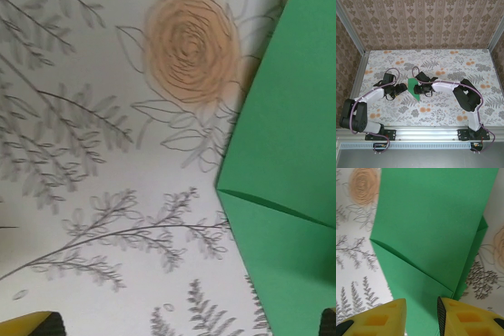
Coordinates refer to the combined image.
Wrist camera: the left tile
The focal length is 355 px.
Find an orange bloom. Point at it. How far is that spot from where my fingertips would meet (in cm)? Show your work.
Where the fingertips would meet: at (191, 325), depth: about 9.4 cm
Orange bloom: at (192, 45), depth: about 12.8 cm
Ahead = object depth - fingertip depth = 12.8 - 9.4 = 3.4 cm
Right of the fingertips: about 0.1 cm
Down from the fingertips: about -8.9 cm
Distance = sqrt(ahead^2 + right^2 + down^2) = sqrt(3.4^2 + 0.1^2 + (-8.9)^2) = 9.5 cm
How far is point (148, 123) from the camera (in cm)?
12.6
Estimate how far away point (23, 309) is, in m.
0.117
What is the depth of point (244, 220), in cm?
15.4
